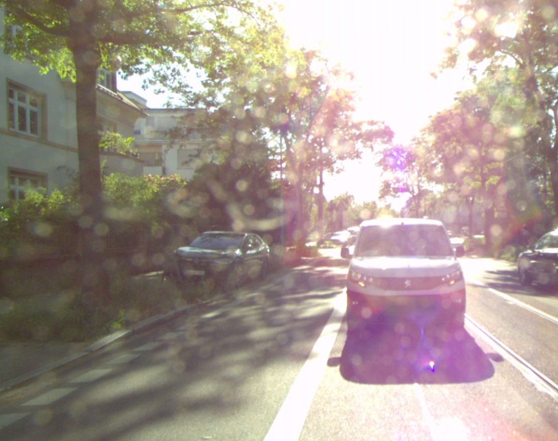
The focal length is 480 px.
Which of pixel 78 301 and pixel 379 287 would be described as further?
pixel 78 301

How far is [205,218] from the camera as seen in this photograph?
106ft

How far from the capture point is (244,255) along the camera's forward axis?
1470 cm

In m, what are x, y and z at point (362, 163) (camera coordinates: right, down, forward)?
(7.57, -4.95, 41.49)

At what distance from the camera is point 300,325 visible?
8913 millimetres

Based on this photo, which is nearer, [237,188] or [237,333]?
[237,333]

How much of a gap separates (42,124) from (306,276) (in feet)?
40.1

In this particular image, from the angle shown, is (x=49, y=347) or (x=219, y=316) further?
(x=219, y=316)

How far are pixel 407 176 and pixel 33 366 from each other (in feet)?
245

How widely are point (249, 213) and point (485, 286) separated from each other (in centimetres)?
2034

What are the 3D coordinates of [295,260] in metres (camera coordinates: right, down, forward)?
(1.00, 1.81, 21.84)

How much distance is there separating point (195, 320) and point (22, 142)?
1408 cm

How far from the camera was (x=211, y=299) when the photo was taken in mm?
11813

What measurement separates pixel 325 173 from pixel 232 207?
15051 mm

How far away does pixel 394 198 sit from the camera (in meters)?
77.3

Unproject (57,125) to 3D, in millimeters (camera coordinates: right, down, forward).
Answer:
(-8497, -3861, 23267)

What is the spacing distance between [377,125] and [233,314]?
118 ft

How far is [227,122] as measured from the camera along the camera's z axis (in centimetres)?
2313

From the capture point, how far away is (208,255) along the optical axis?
14093 mm

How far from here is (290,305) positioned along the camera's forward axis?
37.6 feet

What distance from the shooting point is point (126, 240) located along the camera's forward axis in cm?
1783

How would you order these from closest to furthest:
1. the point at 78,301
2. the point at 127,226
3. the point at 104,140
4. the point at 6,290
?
1. the point at 78,301
2. the point at 6,290
3. the point at 127,226
4. the point at 104,140

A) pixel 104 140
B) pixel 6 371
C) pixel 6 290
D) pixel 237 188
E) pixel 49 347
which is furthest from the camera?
pixel 237 188
